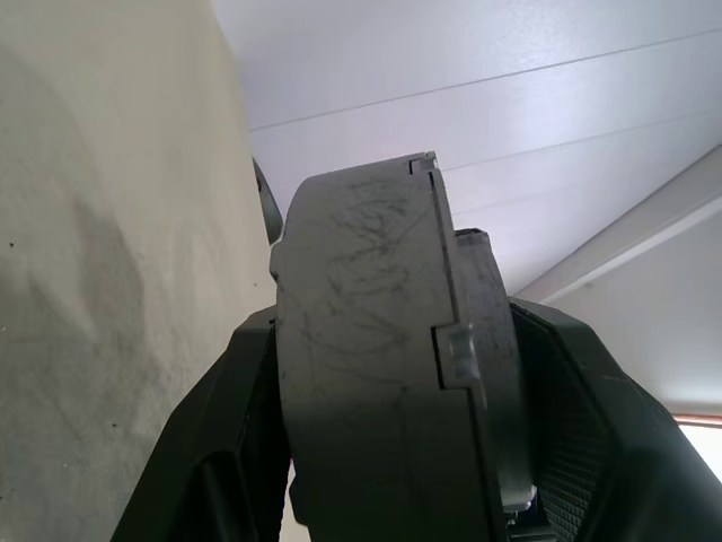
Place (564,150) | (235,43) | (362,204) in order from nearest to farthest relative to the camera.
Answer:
(362,204), (235,43), (564,150)

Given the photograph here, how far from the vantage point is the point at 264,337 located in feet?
0.264

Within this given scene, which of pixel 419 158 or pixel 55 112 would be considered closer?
pixel 419 158

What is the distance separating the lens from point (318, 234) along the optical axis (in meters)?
0.082

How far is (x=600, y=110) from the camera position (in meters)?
0.981

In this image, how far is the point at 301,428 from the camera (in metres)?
0.067

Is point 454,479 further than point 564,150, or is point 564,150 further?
point 564,150

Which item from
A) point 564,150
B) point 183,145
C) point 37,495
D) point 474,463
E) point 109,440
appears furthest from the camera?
point 564,150

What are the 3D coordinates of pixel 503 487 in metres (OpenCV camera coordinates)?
(0.024, 0.036, 0.074)

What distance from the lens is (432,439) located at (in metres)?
0.063

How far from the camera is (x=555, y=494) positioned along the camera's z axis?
7.0 centimetres

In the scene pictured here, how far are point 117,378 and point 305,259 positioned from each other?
128 mm

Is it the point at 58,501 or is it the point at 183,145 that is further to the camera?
the point at 183,145

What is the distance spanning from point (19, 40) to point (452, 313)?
0.186 meters

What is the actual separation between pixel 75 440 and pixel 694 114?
1348 millimetres

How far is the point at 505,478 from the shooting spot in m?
0.073

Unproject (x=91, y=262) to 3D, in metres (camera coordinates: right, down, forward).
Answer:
(-0.103, -0.003, 0.169)

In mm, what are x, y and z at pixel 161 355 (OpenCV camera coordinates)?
(-94, 40, 209)

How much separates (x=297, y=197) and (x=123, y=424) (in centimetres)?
12.7

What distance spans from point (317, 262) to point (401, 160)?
0.103 ft

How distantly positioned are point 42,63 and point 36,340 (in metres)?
0.110

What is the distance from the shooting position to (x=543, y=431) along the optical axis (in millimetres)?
73

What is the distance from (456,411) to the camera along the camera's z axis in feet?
0.207
